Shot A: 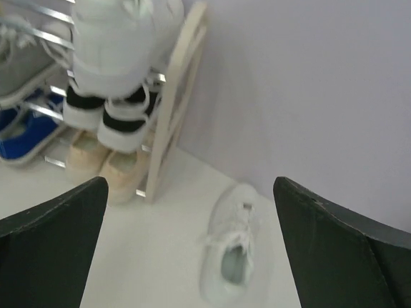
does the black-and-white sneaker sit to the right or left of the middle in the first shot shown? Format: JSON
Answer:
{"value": "left"}
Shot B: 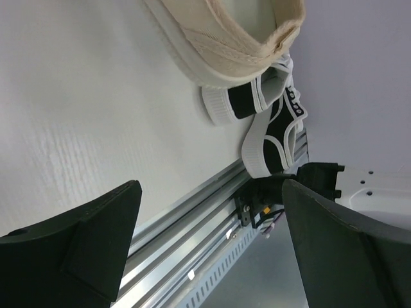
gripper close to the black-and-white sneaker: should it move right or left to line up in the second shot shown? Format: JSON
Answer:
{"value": "right"}
